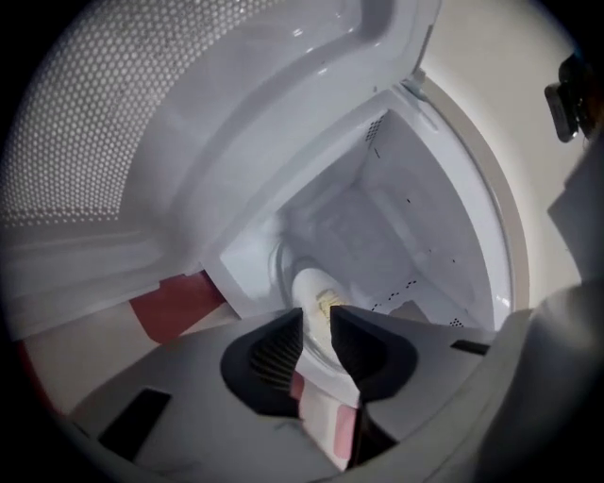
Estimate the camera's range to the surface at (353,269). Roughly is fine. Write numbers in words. three hundred thirty-three millimetres
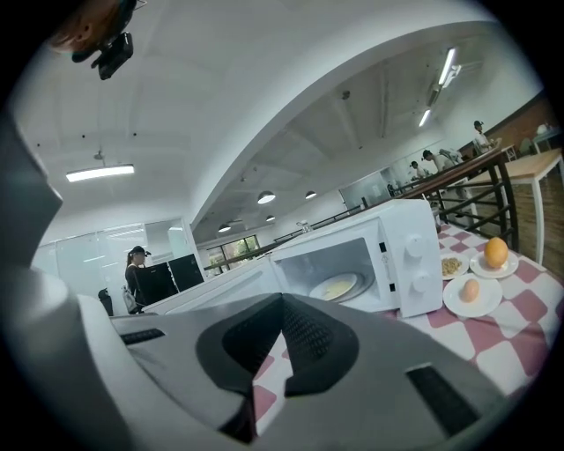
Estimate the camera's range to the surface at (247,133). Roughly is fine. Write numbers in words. one thousand three hundred eighteen millimetres
